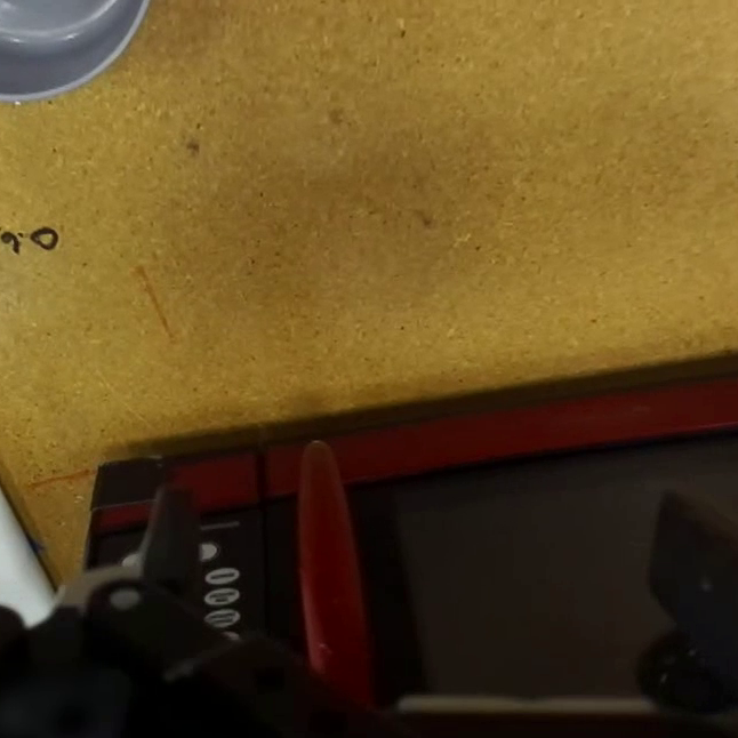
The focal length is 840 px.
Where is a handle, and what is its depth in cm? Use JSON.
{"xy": [330, 570], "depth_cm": 36.2}
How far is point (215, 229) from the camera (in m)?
0.440
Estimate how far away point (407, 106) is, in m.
0.404
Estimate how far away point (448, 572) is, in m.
0.403
